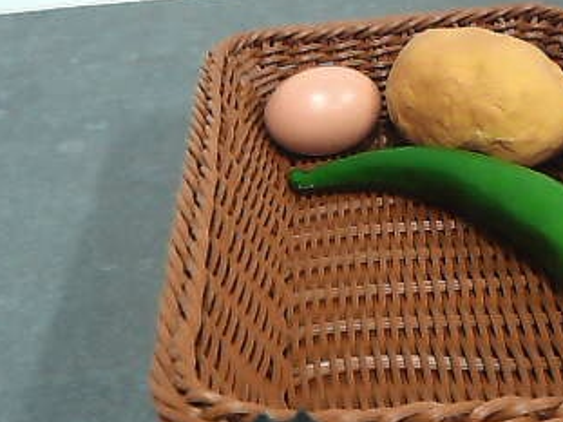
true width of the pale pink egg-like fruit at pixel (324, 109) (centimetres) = 5.7
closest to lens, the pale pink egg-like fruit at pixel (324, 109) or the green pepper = green pepper
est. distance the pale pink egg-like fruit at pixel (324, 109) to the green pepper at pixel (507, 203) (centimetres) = 11.3
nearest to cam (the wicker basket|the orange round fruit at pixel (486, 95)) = wicker basket
